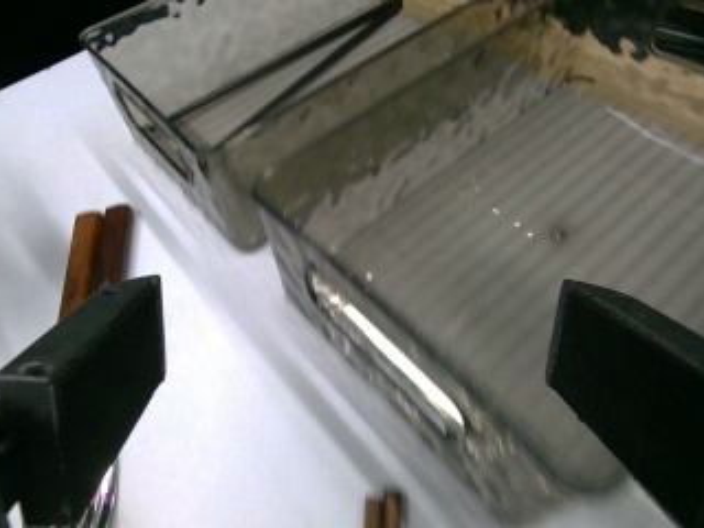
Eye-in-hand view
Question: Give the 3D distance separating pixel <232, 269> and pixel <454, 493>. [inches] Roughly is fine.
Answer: About 6 in, straight-line.

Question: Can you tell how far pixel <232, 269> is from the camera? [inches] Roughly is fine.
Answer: Somewhere near 10 in.

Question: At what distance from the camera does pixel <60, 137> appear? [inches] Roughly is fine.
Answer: Estimated at 13 in.

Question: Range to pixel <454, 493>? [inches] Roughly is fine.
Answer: Somewhere near 8 in.

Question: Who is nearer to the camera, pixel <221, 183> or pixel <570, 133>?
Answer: Going with pixel <221, 183>.

